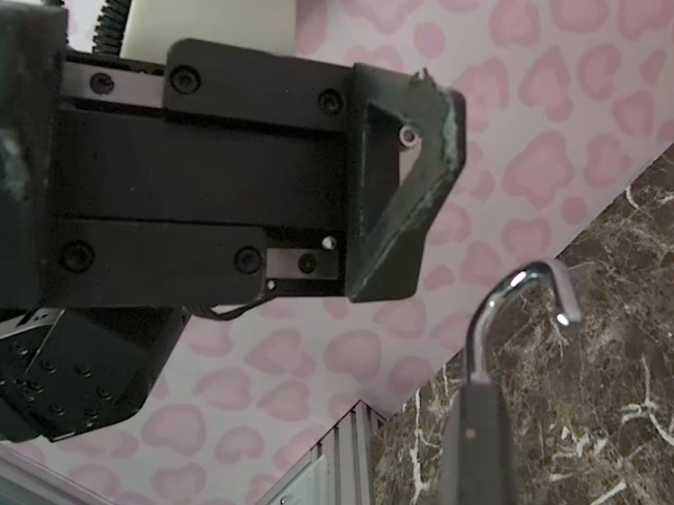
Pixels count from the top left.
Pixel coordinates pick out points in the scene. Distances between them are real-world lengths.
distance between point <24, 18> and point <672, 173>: 23.7 inches
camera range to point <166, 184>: 7.1 inches
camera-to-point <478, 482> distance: 3.5 inches
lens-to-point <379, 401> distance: 31.6 inches
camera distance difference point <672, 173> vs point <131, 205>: 15.1 inches
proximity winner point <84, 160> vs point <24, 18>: Point <24, 18>
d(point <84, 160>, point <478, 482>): 5.3 inches
